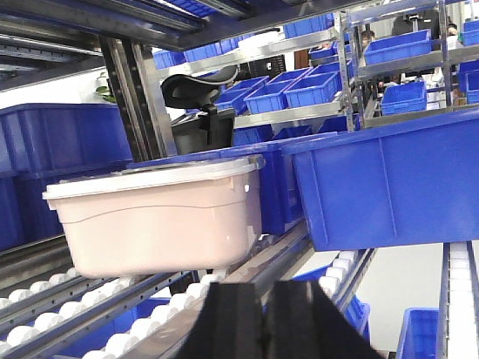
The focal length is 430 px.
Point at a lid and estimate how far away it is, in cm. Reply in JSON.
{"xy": [167, 174], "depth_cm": 55.6}
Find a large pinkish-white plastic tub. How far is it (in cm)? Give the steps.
Pixel: (177, 216)
Opposite edges: (65, 230), (259, 209)
Size in the image = sqrt((259 - 65)**2 + (230 - 209)**2) = 195 px
True size ~ 29.0 cm
Depth = focal length * true size / size in the image = 430 * 29.0 / 195 = 63.9 cm
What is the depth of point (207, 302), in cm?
10.8
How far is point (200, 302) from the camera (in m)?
0.505
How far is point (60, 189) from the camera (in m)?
0.612
